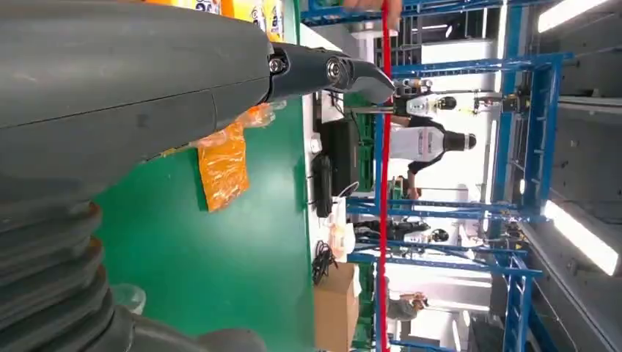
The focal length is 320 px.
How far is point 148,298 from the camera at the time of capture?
363 millimetres

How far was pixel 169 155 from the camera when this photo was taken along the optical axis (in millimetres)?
390

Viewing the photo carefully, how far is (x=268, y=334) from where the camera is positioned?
669 mm
